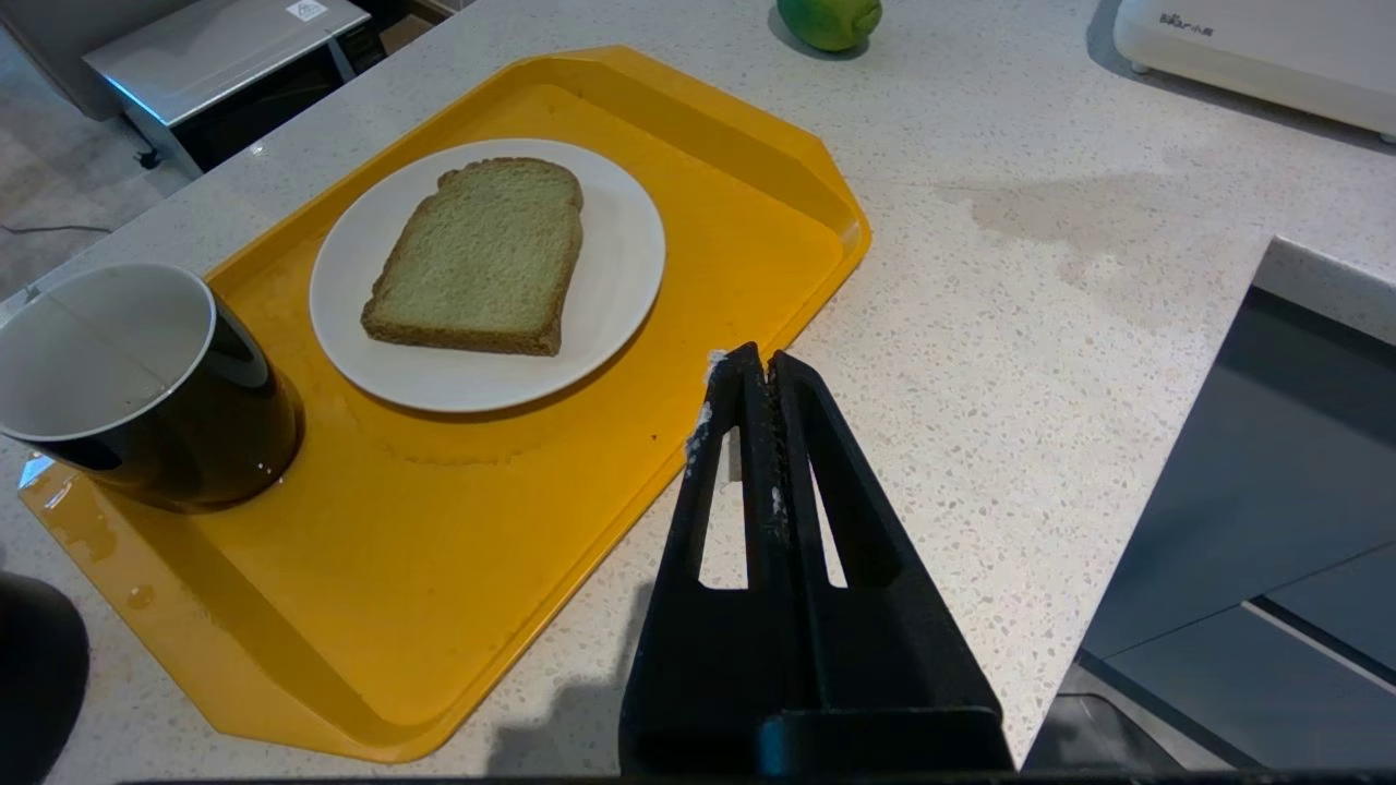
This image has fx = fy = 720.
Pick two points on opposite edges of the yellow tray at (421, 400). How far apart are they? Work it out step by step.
Real size ≈ 43.1 cm
Edge pixels: (175, 681), (700, 84)
Size in pixels = √((700 − 175)² + (681 − 84)²) = 795 px
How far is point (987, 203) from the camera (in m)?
0.457
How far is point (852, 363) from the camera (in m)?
0.393
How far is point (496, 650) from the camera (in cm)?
31.5
